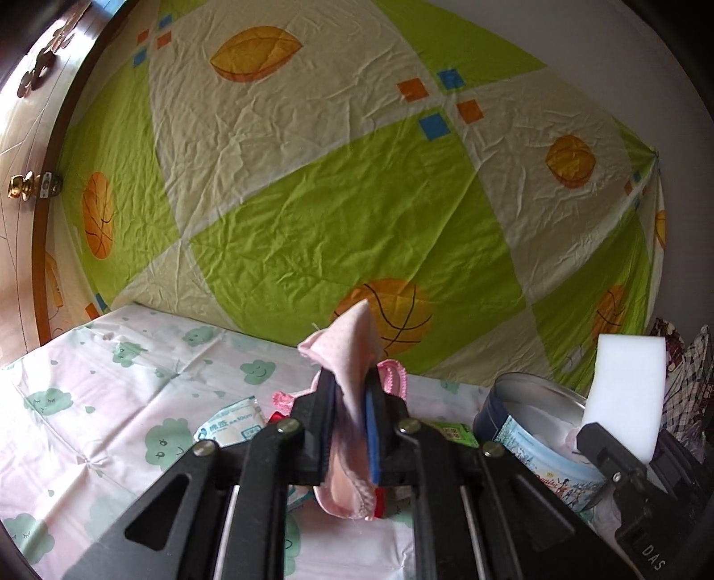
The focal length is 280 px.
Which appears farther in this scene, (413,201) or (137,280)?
(137,280)

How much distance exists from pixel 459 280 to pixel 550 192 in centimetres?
23.5

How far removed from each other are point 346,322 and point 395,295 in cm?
26.6

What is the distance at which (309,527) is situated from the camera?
0.151 meters

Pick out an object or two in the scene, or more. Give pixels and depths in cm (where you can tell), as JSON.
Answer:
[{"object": "pink cloth", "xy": [348, 353], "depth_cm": 10.5}, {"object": "cloud-print sheet", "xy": [112, 402]}, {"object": "white packet", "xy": [232, 424]}]

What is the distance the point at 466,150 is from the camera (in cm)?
31.8

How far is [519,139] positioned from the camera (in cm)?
31.0

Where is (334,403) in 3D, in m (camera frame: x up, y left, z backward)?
(-0.037, 0.006, -0.098)

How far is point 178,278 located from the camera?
36.7 cm

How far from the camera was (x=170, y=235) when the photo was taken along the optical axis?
34.2 centimetres

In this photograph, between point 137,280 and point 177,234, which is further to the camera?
point 137,280

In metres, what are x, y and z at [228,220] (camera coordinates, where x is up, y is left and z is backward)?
(0.117, 0.166, -0.337)

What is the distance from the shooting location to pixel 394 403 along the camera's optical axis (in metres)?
0.094

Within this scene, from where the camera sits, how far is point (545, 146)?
312mm

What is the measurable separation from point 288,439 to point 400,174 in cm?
34.2

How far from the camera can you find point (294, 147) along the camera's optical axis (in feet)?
1.025

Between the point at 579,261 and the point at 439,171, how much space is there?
1.058ft
